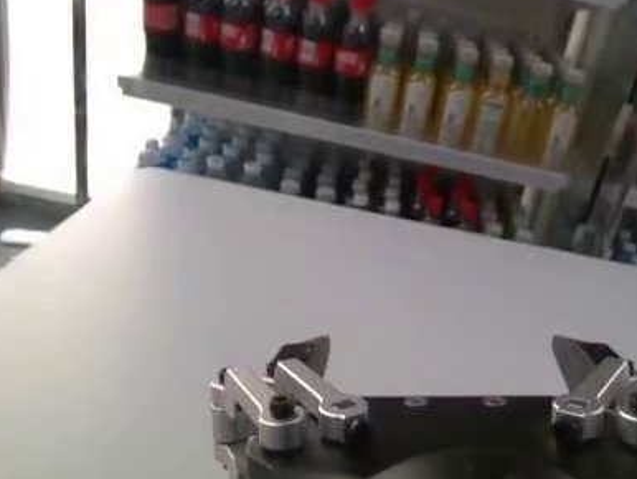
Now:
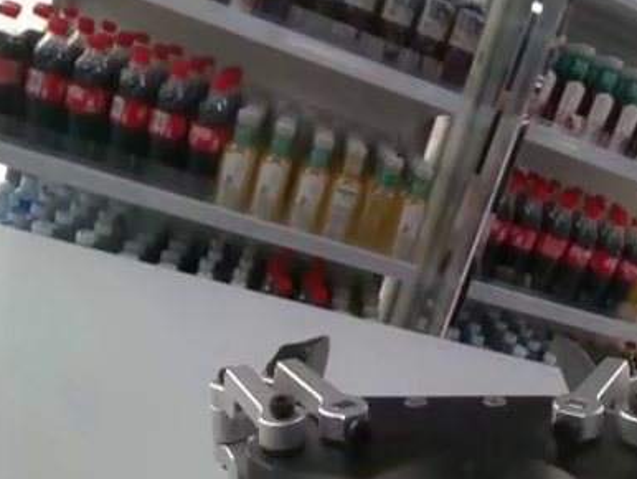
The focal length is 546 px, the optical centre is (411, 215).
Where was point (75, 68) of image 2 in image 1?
[225, 6]
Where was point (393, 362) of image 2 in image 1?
[591, 295]
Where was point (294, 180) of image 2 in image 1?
[440, 97]
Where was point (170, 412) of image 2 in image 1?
[414, 361]
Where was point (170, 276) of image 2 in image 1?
[367, 219]
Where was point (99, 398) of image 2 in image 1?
[354, 351]
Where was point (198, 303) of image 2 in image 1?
[400, 245]
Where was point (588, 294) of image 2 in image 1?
out of view
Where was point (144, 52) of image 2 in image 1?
out of view
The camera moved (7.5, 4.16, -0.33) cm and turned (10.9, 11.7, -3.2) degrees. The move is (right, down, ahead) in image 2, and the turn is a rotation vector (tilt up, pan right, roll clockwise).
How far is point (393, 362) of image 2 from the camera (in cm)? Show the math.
Match in image 1: (591, 295)
Lens distortion: small
With the camera's turn undone = (591, 295) rotated by (-10.9, -11.7, 3.2) degrees = (471, 407)
Disparity in x = 471 - 393 = 78 px
Pixels from centre = 471 - 411 = 60 px
Depth = (focal length * move right - pixels from centre * move ahead) / disparity = (546 * 7.5 - 60 * (-0.33)) / 78 = (4095 - (-19.8)) / 78 = 4114.8 / 78 = 52.8 cm
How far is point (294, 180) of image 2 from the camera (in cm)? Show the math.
Match in image 1: (440, 97)
Lens distortion: small
With the camera's turn undone = (440, 97) rotated by (-10.9, -11.7, 3.2) degrees = (332, 201)
Disparity in x = 332 - 294 = 38 px
Pixels from centre = 332 - 411 = -79 px
Depth = (focal length * move right - pixels from centre * move ahead) / disparity = (546 * 7.5 - (-79) * (-0.33)) / 38 = (4095 - 26.07) / 38 = 4068.93 / 38 = 107.1 cm
